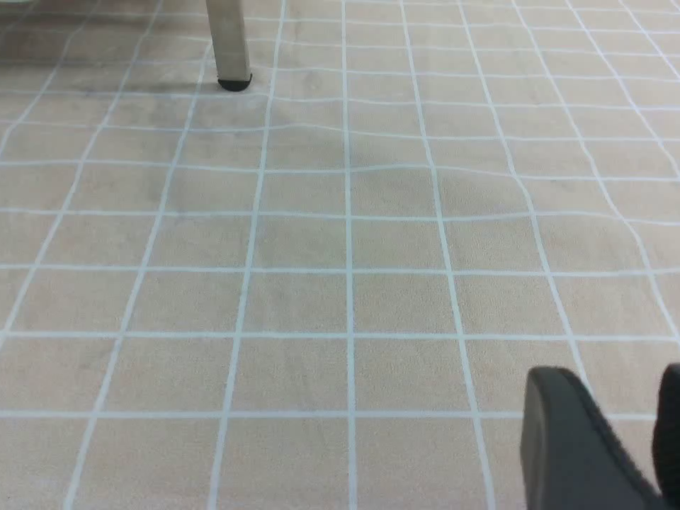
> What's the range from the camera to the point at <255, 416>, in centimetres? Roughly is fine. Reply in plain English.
From where the picture was taken, the point at <255, 416> is about 25 cm away.
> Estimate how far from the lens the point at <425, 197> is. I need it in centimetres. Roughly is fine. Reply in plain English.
The camera is separated from the point at <425, 197> by 35 cm.
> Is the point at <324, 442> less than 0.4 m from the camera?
yes
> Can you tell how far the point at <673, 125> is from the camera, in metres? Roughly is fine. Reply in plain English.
The z-distance from the camera to the point at <673, 125> is 0.40 m.
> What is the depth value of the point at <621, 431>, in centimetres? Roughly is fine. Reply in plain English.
Seen from the camera, the point at <621, 431> lies at a depth of 25 cm.
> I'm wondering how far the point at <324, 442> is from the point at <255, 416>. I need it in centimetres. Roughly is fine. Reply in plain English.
Between the point at <255, 416> and the point at <324, 442>, the distance is 3 cm.
